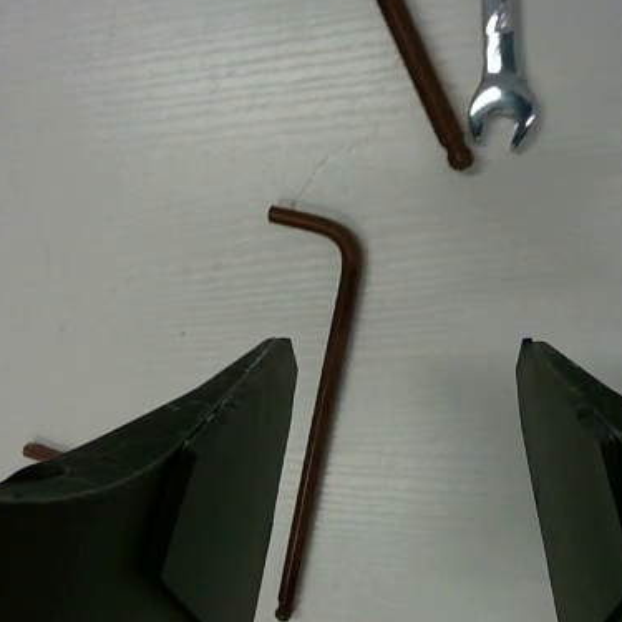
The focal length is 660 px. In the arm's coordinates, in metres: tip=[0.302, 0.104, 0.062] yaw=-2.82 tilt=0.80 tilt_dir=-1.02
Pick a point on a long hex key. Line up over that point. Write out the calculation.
Long hex key: pixel (347, 241)
Spot straight below the gripper: (449, 312)
Error right in the image: about -0.031 m
Error up in the image: about 0.023 m
Image right, in the arm's axes = (cos(yaw), sin(yaw)) = (cos(-2.82), sin(-2.82)) = (-0.949, -0.316)
Image up, in the arm's axes = (-sin(yaw), cos(yaw)) = (0.316, -0.949)
Move = error right * image right + error up * image up = -0.031 * (-0.949, -0.316) + 0.023 * (0.316, -0.949) = (0.037, -0.012) m
New position = tip + move = (0.302, 0.104) + (0.037, -0.012) = (0.339, 0.092) m
Length of the move = sqrt(0.037^2 + (-0.012)^2) = 0.039 m
Lined up before the move (within 0.02 m)? 0.039 >= 0.02, so no
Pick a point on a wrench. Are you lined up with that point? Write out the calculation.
Wrench: pixel (501, 95)
Spot straight below the gripper: (449, 312)
Error right in the image: about 0.017 m
Error up in the image: about 0.067 m
Image right, in the arm's axes = (cos(yaw), sin(yaw)) = (cos(-2.82), sin(-2.82)) = (-0.949, -0.316)
Image up, in the arm's axes = (-sin(yaw), cos(yaw)) = (0.316, -0.949)
Move = error right * image right + error up * image up = 0.017 * (-0.949, -0.316) + 0.067 * (0.316, -0.949) = (0.005, -0.069) m
New position = tip + move = (0.302, 0.104) + (0.005, -0.069) = (0.307, 0.035) m
Length of the move = sqrt(0.005^2 + (-0.069)^2) = 0.069 m
Lined up (within 0.02 m)? 0.069 >= 0.02, so no
